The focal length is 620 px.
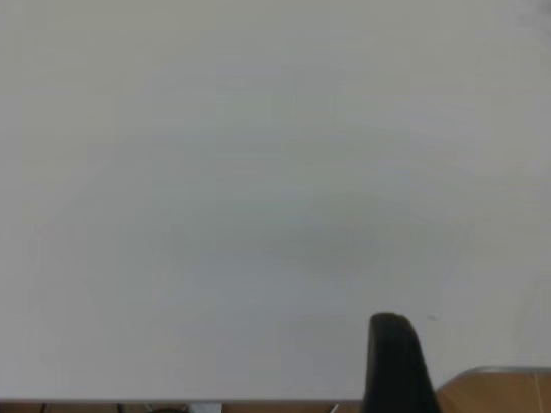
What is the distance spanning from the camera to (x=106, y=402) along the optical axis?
458 millimetres

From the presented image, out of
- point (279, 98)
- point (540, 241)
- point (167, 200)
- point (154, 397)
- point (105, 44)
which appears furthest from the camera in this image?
point (105, 44)

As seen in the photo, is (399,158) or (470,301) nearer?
(470,301)

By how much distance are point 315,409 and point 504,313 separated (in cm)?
94.8

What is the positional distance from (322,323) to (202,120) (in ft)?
0.709

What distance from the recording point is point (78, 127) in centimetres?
56.7

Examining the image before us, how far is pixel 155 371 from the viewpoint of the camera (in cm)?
46.0

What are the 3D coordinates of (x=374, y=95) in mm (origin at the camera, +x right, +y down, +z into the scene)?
(90, -101, 561)

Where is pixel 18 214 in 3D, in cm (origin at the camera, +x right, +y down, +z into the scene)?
(-21.5, 0.7, 52.9)

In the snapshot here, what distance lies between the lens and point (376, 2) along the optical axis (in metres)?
0.611

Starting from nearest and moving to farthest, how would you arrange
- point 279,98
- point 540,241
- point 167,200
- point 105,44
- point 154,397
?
point 154,397, point 540,241, point 167,200, point 279,98, point 105,44

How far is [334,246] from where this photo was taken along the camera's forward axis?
49.5 cm

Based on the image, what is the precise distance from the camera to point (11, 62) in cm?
60.7

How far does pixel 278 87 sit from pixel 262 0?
0.358 ft

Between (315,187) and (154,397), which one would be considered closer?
(154,397)

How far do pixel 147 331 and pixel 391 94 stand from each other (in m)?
0.296

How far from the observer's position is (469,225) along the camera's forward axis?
0.495 m

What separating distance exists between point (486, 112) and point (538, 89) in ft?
0.173

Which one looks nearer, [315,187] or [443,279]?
[443,279]

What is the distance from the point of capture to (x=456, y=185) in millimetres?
512

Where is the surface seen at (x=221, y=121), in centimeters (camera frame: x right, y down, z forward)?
(-4.8, -7.6, 55.9)

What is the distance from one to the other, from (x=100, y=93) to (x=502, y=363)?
416 millimetres

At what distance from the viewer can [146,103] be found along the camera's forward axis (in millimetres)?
574
